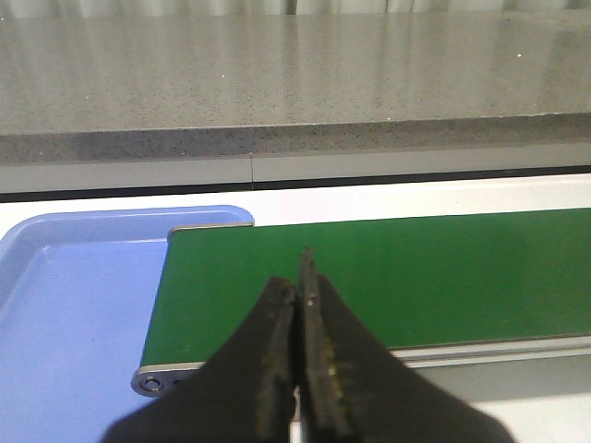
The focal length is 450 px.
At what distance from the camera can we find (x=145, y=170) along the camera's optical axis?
0.591 m

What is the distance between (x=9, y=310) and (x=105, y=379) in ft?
0.458

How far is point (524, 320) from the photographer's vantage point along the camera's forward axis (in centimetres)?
33.4

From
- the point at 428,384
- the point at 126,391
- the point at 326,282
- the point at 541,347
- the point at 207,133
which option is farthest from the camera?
the point at 207,133

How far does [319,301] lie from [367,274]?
0.294 metres

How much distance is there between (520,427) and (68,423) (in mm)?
337

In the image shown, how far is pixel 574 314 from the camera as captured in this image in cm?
33.8

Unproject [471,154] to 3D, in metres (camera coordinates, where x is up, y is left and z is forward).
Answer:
(0.063, -0.236, 0.613)

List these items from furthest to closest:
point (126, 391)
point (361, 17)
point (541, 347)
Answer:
1. point (361, 17)
2. point (126, 391)
3. point (541, 347)

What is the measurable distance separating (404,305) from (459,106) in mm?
354

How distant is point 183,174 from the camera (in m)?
0.601

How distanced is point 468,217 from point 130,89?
50.5cm

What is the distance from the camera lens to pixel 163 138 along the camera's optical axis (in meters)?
0.563

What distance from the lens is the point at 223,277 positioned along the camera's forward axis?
37.6 cm

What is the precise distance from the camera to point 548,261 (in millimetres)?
385

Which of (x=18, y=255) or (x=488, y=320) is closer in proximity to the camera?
(x=488, y=320)

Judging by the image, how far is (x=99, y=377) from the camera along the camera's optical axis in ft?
1.213

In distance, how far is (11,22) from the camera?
1027mm

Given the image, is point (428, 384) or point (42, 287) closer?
point (428, 384)

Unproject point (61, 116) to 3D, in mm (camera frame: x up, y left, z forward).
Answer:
(108, 301, 585)

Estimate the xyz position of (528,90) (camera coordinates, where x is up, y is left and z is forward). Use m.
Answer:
(0.155, -0.326, 0.640)

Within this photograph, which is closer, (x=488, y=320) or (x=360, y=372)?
(x=360, y=372)

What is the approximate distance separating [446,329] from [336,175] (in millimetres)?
323
